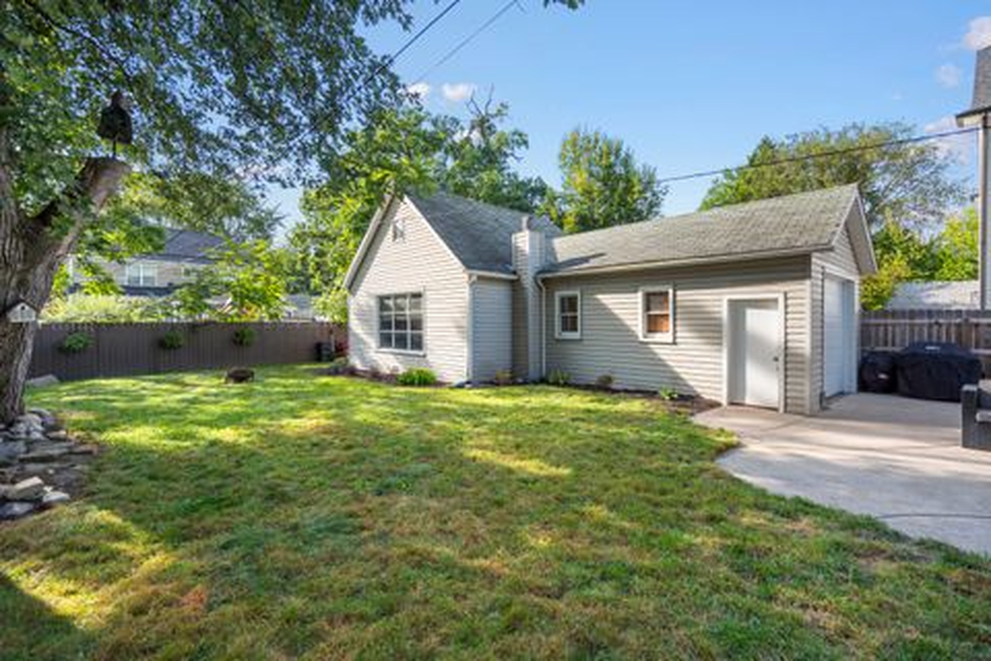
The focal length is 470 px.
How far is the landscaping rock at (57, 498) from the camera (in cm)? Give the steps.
Edges: (40, 504), (70, 495)
Physical size ≈ 28.4 cm
Size in the image = √((70 - 40)² + (504 - 495)²) = 31 px
Depth = focal length · physical size / size in the image = 470 · 28.4 / 31 = 430.6 cm
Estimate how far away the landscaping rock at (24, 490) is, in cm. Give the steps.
Edges: (3, 497), (45, 484)
Physical size ≈ 37.6 cm
Size in the image = √((45 - 3)² + (497 - 484)²) = 44 px
Depth = focal length · physical size / size in the image = 470 · 37.6 / 44 = 401.6 cm
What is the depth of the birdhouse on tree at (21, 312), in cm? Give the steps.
Edges: (6, 313), (36, 313)
Physical size ≈ 37.1 cm
Size in the image = 36 - 6 = 30 px
Depth = focal length · physical size / size in the image = 470 · 37.1 / 30 = 581.2 cm
